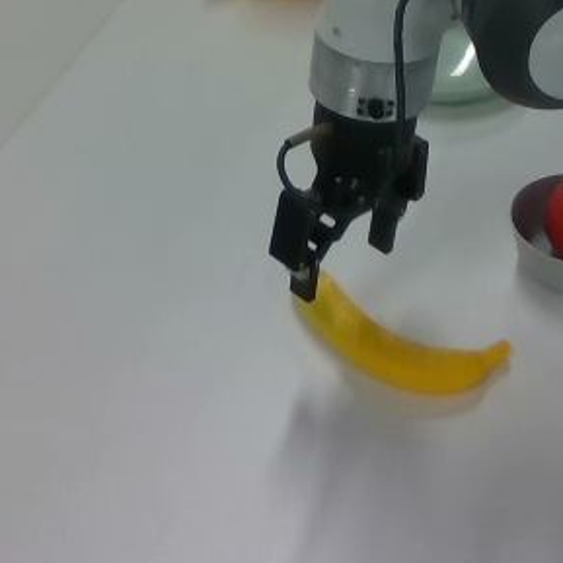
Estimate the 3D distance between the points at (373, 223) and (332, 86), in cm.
19.0
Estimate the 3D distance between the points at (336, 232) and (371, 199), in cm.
4.5
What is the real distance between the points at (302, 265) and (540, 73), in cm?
25.2
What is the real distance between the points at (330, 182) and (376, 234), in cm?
12.5
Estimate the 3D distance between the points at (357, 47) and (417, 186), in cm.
19.6
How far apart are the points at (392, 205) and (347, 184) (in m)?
0.067
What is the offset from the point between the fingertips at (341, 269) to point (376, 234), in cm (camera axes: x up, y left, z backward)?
2.5, -3.0, -2.0
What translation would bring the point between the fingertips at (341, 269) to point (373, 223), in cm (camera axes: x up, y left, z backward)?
3.5, -2.7, -1.9
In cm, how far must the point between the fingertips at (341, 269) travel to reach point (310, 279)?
5.6
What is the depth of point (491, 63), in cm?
71.5
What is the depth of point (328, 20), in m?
0.792
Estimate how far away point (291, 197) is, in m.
0.843
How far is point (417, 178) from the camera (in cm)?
92.8
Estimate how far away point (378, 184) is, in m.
0.882
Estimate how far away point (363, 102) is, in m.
0.798
